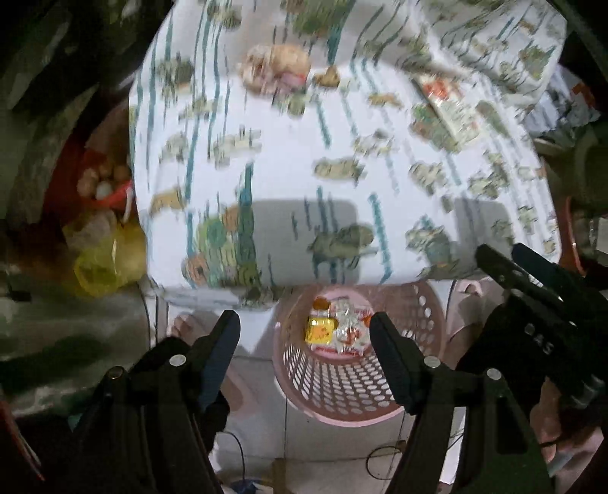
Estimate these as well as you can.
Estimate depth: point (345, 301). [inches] about 19.4 inches
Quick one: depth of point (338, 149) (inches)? about 7.7 inches
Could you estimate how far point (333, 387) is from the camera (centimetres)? about 35.6 centimetres
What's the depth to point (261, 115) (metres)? about 0.202 metres
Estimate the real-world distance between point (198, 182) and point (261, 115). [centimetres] about 9.2 centimetres
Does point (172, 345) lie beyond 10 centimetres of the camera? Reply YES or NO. YES
